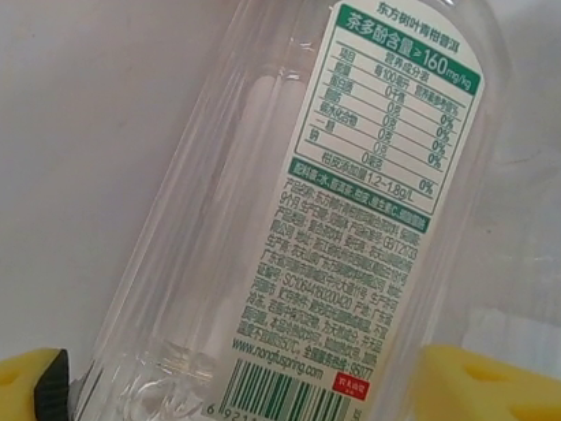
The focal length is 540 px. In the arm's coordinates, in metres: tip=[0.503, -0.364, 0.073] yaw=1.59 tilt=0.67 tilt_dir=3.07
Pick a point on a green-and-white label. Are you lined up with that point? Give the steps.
Green-and-white label: at (341, 260)
Going straight down, the gripper lands at: (241, 377)
Offset right in the image ≈ 0.015 m
Offset up in the image ≈ 0.020 m
Image right, in the arm's axes = (cos(yaw), sin(yaw)) = (cos(1.59), sin(1.59)) = (-0.019, 1.000)
Image up, in the arm's axes = (-sin(yaw), cos(yaw)) = (-1.000, -0.019)
Move = offset right × image right + offset up × image up = 0.015 × (-0.019, 1.000) + 0.020 × (-1.000, -0.019) = (-0.020, 0.015) m
Goal = tip + move = (0.503, -0.364) + (-0.020, 0.015) = (0.483, -0.349) m
Distance to move = √((-0.020)² + 0.015²) = 0.025 m
Lined up (within 0.02 m)? 0.025 ≥ 0.02, so no
